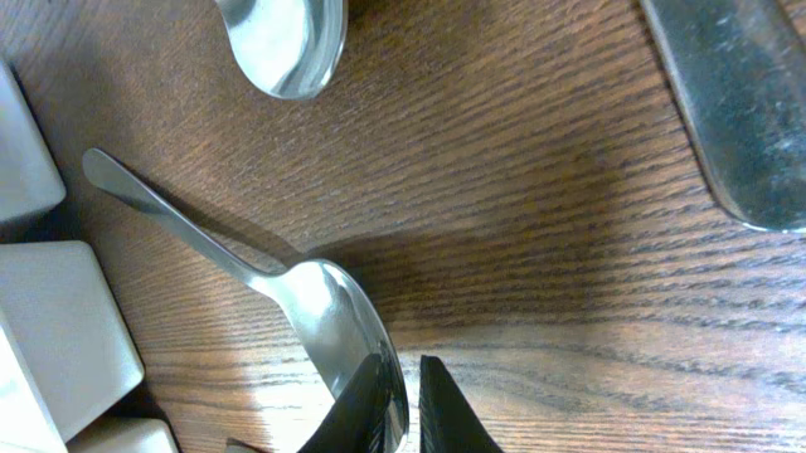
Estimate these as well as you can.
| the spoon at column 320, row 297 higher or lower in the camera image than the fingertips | Higher |
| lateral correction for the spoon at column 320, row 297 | Left |
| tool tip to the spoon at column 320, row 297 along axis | 35 mm |
